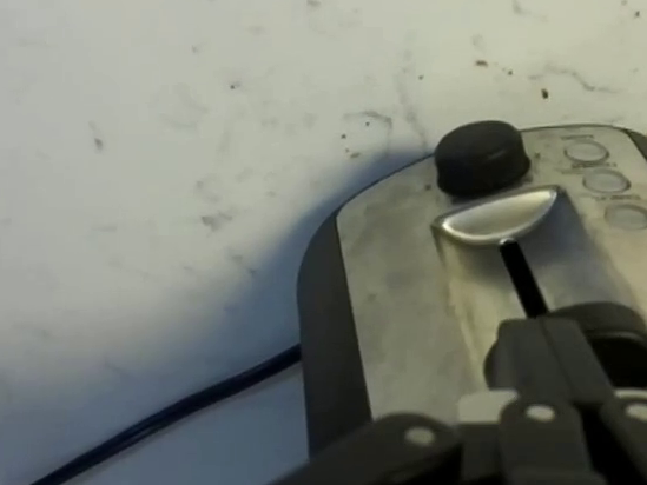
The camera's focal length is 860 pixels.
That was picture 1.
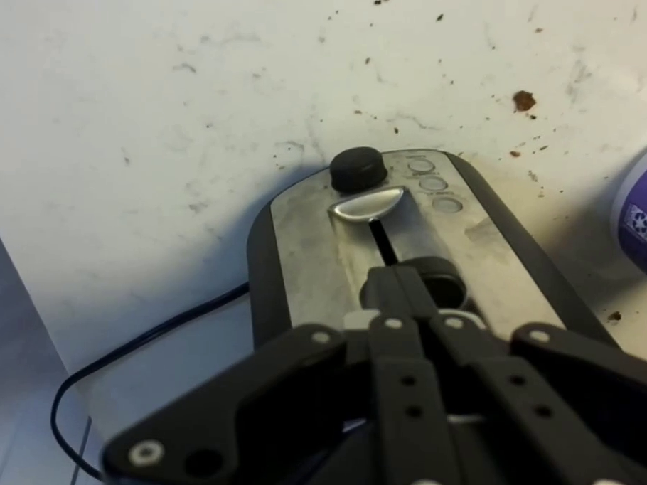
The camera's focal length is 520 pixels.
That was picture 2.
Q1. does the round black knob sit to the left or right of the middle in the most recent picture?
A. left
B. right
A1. B.

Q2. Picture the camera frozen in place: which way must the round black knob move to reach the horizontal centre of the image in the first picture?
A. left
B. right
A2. A.

